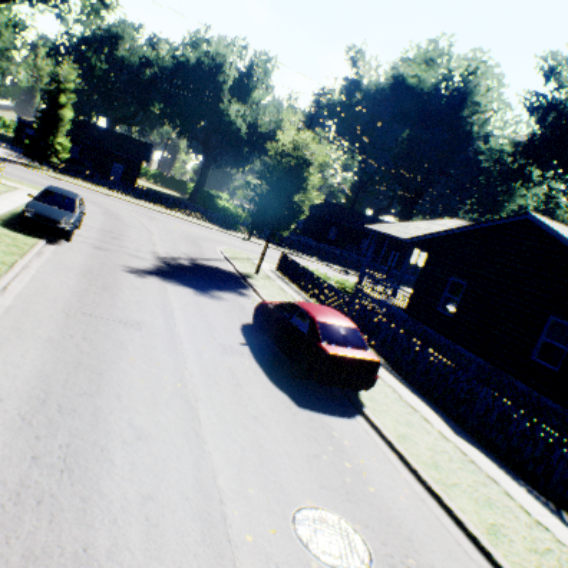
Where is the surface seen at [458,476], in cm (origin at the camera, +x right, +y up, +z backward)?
(340, -382, -1000)

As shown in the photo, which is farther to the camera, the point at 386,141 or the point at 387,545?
the point at 386,141

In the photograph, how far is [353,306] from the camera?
19938 millimetres

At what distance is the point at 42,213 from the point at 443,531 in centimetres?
1491

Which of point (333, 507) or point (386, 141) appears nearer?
point (333, 507)

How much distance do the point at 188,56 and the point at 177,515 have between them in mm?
62795

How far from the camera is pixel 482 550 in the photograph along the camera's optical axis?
793 cm

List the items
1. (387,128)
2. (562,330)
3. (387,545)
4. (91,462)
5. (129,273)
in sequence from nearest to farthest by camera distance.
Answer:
(91,462)
(387,545)
(129,273)
(562,330)
(387,128)

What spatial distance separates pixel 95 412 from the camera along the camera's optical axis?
23.2 ft

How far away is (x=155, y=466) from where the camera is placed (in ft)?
21.2

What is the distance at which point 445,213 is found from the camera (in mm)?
83336

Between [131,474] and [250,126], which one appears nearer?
[131,474]

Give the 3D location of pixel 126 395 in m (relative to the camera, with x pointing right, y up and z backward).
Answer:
(-2.79, -1.94, -7.93)

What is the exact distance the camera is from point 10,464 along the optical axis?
5.36 m

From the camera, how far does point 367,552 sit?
6687 millimetres

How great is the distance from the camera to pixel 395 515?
25.9ft

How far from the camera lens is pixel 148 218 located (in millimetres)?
31159

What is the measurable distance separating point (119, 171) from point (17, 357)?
4743 centimetres

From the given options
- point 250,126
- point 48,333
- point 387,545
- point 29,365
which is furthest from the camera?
point 250,126

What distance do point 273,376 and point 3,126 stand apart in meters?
79.8

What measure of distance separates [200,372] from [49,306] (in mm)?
3925

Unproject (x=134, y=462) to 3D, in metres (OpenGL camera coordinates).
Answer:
(-2.11, -2.47, -6.35)

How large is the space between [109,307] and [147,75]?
60491mm
